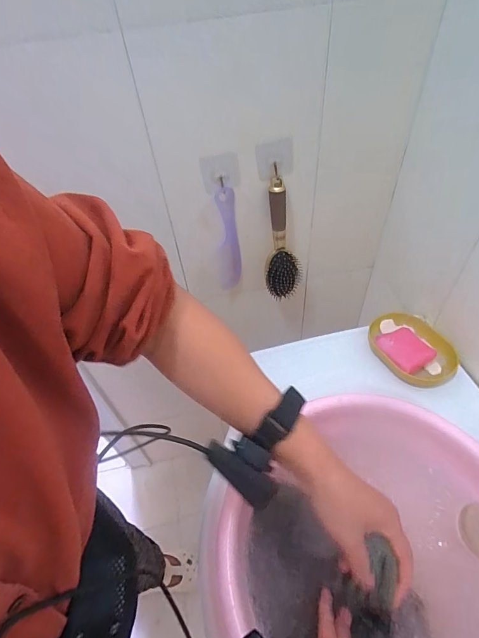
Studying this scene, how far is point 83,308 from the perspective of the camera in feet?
0.784

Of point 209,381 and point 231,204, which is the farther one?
point 231,204

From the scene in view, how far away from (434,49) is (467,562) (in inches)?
25.38

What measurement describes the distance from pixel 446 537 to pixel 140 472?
1.010m

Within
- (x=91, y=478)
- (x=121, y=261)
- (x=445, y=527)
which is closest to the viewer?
(x=121, y=261)

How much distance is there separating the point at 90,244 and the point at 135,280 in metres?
0.041

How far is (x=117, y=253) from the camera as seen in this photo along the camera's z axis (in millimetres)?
257

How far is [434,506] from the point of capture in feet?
1.433

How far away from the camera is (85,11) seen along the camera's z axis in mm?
359

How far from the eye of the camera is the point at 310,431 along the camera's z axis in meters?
0.330

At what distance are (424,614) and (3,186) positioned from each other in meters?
0.528

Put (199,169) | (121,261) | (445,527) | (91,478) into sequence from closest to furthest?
1. (121,261)
2. (91,478)
3. (445,527)
4. (199,169)

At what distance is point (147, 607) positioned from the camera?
98.3 centimetres

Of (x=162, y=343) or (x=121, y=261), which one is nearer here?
(x=121, y=261)

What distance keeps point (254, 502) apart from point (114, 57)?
1.599 ft

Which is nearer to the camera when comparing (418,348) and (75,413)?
(75,413)

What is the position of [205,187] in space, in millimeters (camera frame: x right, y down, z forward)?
(-53, -206, 545)

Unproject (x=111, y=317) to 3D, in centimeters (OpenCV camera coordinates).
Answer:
(-9.5, -0.2, 26.0)

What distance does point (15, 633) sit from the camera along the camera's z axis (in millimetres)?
261

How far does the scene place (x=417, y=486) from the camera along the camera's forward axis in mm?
451

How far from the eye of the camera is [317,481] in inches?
12.47

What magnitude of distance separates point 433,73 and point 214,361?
51.4cm

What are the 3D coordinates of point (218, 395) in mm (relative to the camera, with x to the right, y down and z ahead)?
(-20, 70, 328)
